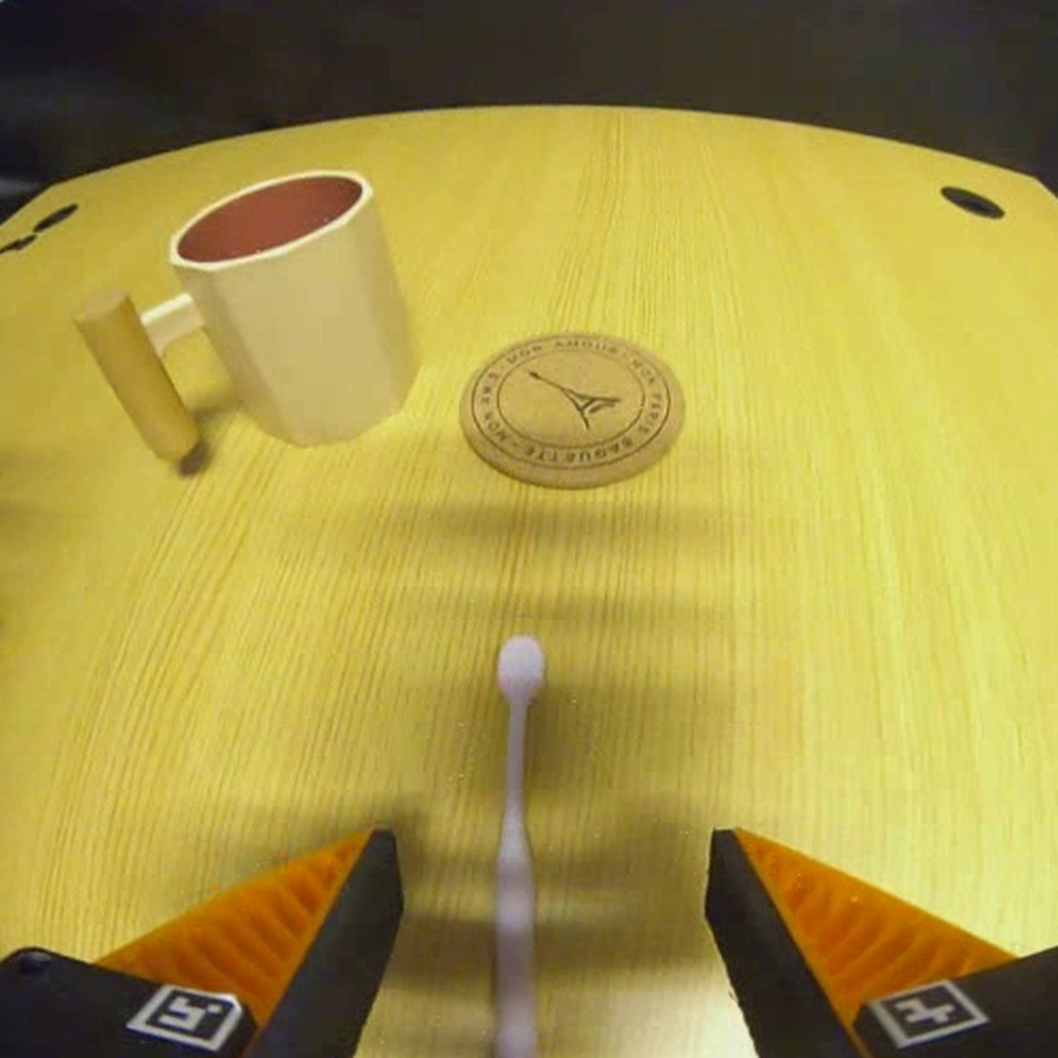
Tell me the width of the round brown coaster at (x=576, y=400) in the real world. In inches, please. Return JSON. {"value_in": 3.6}
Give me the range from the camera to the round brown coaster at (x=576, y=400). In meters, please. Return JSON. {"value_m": 0.276}
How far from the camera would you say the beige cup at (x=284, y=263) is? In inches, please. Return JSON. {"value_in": 7.6}
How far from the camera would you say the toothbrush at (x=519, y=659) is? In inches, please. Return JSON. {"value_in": 8.3}
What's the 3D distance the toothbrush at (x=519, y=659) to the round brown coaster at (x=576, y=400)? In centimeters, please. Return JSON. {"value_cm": 12.9}
